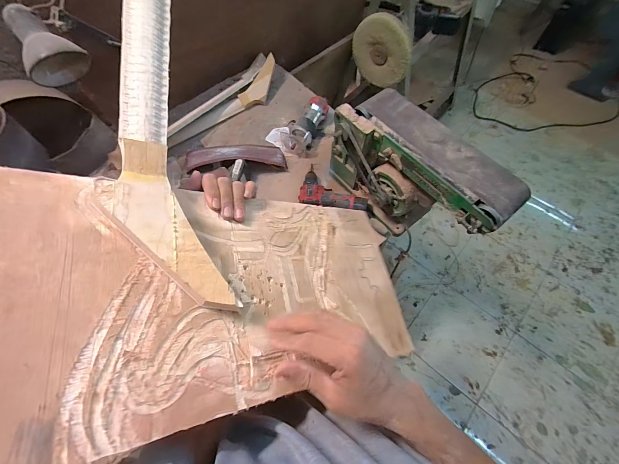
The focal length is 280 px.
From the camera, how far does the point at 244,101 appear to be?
1.00m

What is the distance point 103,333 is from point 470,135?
2123mm

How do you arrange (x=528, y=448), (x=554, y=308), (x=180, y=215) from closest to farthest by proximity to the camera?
(x=180, y=215) < (x=528, y=448) < (x=554, y=308)

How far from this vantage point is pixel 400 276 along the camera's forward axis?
1438mm

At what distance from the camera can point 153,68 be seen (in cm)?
35.6

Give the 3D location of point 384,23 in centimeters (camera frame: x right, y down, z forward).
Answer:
(27.8, -77.5, 103.8)

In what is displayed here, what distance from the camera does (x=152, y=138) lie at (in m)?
0.34

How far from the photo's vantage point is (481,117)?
6.014ft

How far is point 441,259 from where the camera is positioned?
1485 mm

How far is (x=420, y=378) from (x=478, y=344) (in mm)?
333

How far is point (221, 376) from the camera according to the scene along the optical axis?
28.6cm

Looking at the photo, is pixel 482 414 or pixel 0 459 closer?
pixel 0 459

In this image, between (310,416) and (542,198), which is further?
(542,198)

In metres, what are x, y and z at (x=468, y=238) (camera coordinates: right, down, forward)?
(0.855, 0.033, 1.495)

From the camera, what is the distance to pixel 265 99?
1.02 meters

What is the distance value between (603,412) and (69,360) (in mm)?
1826

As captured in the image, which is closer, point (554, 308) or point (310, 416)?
point (310, 416)

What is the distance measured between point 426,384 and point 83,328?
53.71 inches

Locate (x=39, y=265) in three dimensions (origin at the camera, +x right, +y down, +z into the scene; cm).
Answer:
(-23.6, 2.9, 24.3)

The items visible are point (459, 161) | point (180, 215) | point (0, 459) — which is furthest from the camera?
point (459, 161)

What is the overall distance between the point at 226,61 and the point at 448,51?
1230 mm

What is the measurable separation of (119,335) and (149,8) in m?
0.41

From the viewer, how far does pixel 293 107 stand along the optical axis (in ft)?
3.41
